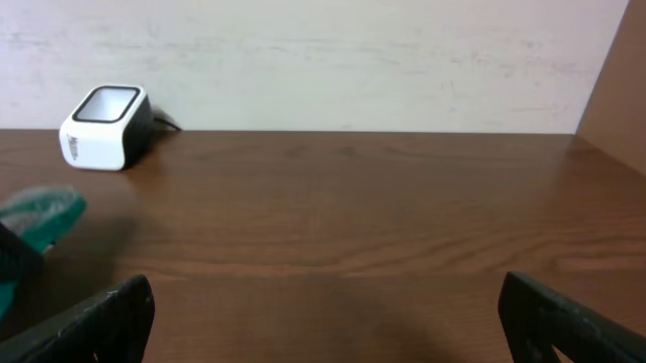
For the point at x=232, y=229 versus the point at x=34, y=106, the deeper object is the point at x=34, y=106.
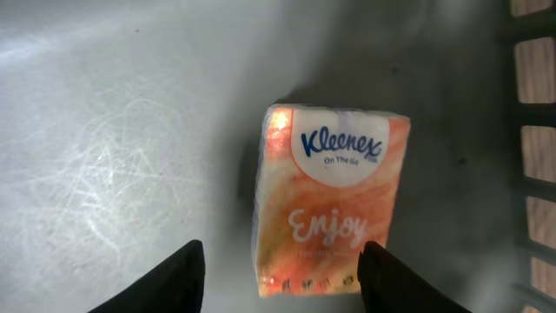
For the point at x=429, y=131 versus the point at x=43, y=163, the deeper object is the point at x=429, y=131.
